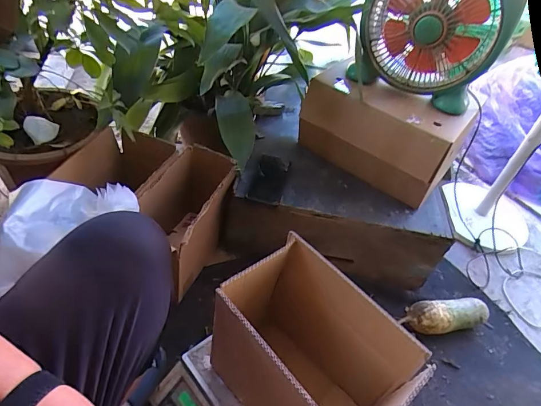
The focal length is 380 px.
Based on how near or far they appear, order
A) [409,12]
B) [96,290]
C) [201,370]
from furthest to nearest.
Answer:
[409,12]
[201,370]
[96,290]

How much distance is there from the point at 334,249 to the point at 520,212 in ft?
2.480

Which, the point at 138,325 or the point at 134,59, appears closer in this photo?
the point at 138,325

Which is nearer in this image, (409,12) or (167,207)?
(409,12)

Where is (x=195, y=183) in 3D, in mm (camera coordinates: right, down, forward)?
(-201, -53, 1020)

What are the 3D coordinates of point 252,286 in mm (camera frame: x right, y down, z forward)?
(-27, 125, 570)

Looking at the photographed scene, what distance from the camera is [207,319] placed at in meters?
0.837

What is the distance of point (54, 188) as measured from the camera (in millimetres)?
790

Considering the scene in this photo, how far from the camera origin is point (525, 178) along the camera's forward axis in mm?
1338

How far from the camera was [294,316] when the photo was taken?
63.9 centimetres

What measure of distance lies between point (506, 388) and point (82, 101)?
1238 millimetres

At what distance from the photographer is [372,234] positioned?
89.4cm

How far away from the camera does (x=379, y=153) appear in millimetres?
901

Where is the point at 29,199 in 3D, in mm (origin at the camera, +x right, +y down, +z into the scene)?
(-460, -6, 722)

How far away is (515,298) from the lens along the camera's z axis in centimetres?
101.6

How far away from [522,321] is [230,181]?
82.3 cm

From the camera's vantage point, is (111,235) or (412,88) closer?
(111,235)

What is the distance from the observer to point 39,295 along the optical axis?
0.363 meters

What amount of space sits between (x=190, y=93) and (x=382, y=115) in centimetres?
50.2

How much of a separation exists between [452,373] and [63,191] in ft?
3.054

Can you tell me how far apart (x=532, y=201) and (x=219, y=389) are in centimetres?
126.7

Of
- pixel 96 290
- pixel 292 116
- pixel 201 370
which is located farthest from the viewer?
pixel 292 116

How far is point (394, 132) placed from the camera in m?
0.861
